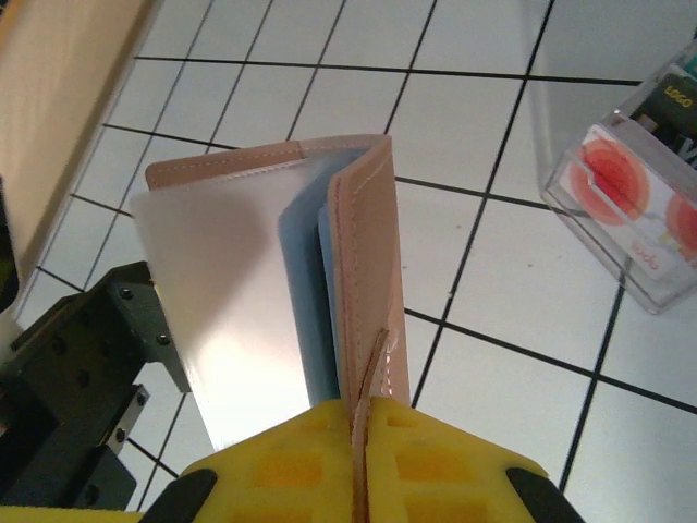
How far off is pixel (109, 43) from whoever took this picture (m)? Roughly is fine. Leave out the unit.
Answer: 0.62
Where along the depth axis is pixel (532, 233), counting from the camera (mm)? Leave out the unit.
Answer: 298
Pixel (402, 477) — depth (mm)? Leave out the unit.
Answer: 65
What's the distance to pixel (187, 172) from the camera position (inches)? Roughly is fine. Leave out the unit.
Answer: 6
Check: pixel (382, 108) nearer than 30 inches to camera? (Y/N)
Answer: Y.
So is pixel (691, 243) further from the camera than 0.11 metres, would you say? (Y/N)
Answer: Y.
